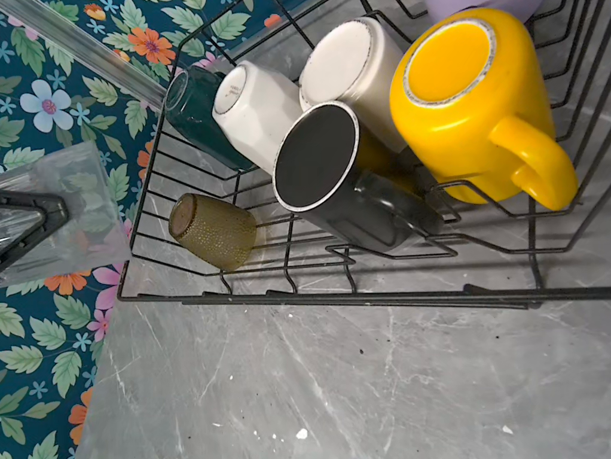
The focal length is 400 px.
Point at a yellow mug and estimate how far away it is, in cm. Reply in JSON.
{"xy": [470, 93], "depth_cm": 21.4}
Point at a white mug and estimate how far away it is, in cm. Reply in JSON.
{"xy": [258, 111], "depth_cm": 35.0}
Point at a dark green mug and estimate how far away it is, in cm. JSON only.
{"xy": [191, 96], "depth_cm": 43.3}
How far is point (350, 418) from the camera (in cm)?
34.9
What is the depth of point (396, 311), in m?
0.346
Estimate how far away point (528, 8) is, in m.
0.302
